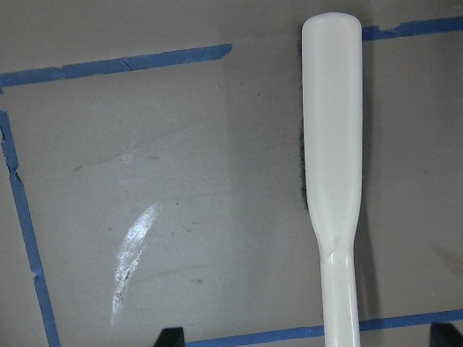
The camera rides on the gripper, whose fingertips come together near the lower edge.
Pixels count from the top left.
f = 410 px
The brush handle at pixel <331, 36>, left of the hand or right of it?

right

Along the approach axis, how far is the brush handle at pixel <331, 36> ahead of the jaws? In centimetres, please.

~11.5 cm

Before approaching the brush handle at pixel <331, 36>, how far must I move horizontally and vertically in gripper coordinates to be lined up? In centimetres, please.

right by 2.4 cm; up by 14.2 cm

